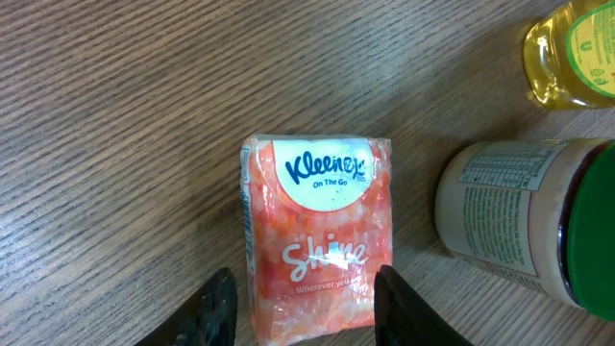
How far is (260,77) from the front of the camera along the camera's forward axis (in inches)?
4.90

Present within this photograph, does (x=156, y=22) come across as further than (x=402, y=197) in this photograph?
No

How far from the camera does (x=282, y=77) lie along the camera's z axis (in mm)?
128

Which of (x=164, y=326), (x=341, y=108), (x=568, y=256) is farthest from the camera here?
(x=341, y=108)

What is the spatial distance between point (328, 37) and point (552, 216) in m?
0.109

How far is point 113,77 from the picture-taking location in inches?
4.16

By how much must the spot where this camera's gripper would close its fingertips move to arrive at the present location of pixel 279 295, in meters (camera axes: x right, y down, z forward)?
(-0.009, 0.007, 0.009)

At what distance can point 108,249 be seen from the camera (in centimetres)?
10.8

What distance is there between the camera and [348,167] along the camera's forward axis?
0.358ft

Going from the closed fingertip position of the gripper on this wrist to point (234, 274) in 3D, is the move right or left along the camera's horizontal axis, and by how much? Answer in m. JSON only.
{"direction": "left", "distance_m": 0.029}

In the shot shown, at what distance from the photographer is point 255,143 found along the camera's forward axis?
10.1 cm

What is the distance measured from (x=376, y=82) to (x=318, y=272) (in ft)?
0.293

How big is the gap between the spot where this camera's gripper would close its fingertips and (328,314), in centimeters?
2.4

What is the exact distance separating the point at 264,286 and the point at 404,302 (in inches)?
1.98

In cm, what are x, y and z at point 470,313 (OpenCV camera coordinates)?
(9.4, 8.2, 18.0)

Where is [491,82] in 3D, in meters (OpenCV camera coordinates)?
(0.102, -0.051, 0.173)

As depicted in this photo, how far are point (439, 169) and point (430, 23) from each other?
74mm

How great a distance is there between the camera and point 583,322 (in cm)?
22.8

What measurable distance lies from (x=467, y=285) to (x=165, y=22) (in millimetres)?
197

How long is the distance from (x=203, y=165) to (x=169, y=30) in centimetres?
5.0

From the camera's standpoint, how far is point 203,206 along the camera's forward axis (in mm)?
119

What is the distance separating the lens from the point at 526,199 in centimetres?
11.6

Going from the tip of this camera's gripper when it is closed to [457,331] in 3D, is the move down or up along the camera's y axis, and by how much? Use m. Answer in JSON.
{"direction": "down", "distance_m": 0.057}

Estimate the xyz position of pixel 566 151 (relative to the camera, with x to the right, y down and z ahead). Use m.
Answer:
(0.097, -0.008, 0.116)

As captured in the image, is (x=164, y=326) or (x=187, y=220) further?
(x=187, y=220)

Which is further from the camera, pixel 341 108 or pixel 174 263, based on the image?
pixel 341 108

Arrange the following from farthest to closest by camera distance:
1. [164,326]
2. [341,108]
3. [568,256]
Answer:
1. [341,108]
2. [568,256]
3. [164,326]
